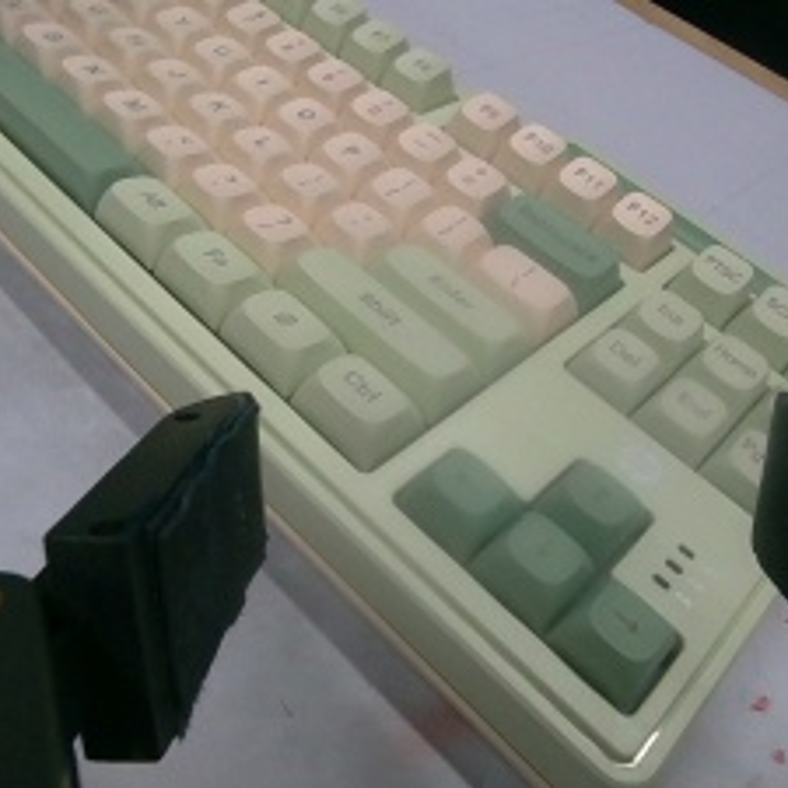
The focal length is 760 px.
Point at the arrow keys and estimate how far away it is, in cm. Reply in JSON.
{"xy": [541, 541], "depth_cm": 13.9}
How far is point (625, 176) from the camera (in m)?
0.235
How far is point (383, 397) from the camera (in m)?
0.153
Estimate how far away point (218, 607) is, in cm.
8.4
